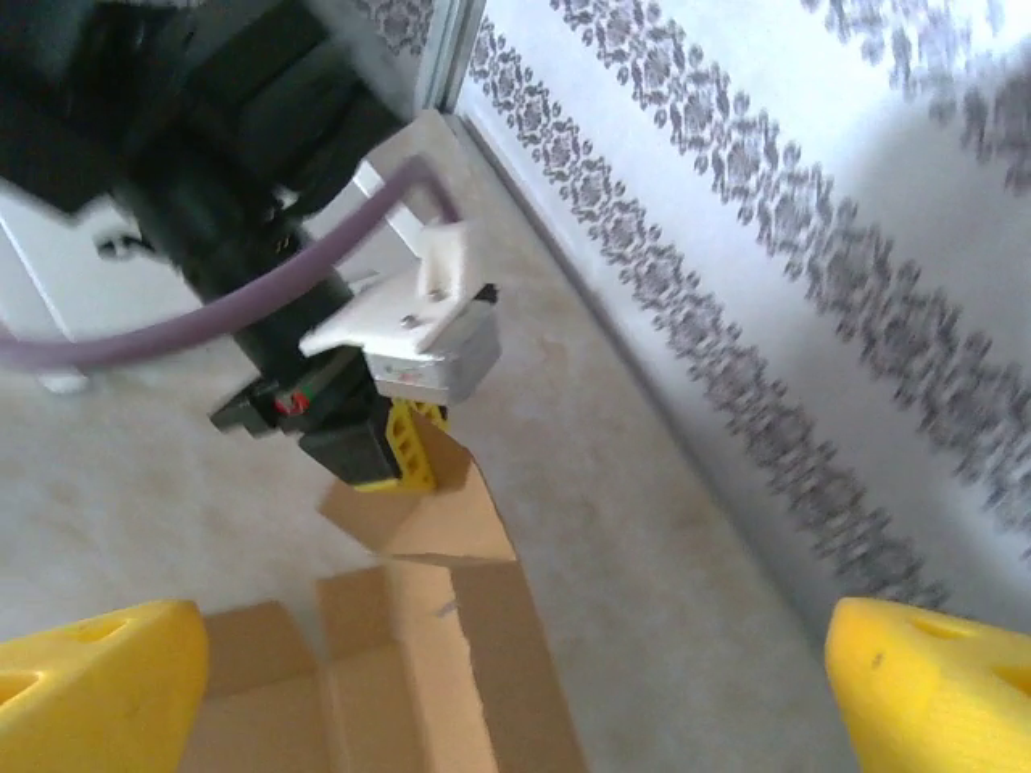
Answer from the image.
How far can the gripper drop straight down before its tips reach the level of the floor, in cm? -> 32.8
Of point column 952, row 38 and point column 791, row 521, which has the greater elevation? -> point column 952, row 38
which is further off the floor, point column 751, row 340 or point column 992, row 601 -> point column 992, row 601
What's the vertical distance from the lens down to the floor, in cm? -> 41.9
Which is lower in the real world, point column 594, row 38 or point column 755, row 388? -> point column 755, row 388
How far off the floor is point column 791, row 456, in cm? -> 7.0
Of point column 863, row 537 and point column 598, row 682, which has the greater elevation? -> point column 863, row 537
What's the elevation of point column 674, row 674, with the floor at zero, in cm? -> 0.0
